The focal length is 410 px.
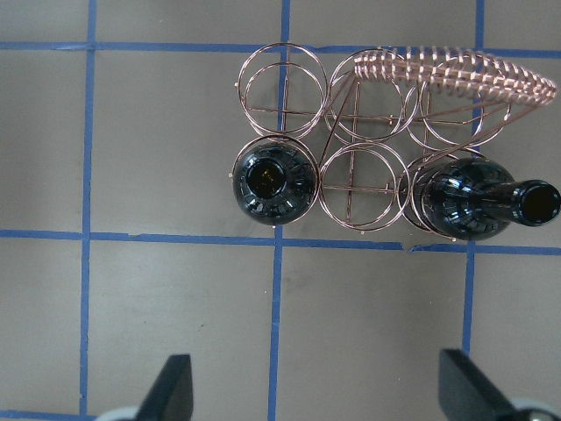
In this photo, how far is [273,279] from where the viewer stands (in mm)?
509

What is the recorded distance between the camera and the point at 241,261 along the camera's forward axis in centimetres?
51.0

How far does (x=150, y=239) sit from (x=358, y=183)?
27.0cm

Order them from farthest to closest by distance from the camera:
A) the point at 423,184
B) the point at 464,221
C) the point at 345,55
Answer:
the point at 345,55 > the point at 423,184 > the point at 464,221

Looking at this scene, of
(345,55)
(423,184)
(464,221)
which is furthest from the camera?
(345,55)

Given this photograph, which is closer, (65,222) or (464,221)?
(464,221)

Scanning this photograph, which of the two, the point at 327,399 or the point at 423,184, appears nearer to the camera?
the point at 423,184

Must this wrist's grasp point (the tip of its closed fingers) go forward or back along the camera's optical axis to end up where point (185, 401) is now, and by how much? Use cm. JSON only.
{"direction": "back", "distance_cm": 2.5}

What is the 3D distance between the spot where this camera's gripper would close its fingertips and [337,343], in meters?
0.371

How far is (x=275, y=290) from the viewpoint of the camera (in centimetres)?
51.0

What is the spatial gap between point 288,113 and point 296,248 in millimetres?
168

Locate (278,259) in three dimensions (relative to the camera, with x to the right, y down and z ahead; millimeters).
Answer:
(-9, 65, 508)

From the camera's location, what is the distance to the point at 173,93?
50.5 centimetres

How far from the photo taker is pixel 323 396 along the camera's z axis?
0.512m

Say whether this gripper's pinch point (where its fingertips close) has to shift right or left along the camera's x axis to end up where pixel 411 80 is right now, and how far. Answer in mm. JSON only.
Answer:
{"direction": "right", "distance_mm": 45}

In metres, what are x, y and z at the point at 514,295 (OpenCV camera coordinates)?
(0.282, 0.108, 0.499)

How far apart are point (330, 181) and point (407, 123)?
113 millimetres

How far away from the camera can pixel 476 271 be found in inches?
19.67

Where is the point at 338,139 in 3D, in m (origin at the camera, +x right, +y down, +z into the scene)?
(0.065, -0.083, 0.498)

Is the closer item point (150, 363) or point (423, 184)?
point (423, 184)

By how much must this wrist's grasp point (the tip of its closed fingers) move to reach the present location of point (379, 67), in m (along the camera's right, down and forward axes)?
(0.032, -0.123, 0.024)

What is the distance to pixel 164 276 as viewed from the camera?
514mm

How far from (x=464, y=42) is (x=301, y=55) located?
0.198m

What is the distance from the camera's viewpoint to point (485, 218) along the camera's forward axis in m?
0.313

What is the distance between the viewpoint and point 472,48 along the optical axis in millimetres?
490

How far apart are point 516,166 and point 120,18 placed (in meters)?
0.522

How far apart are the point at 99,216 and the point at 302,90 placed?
0.987 feet
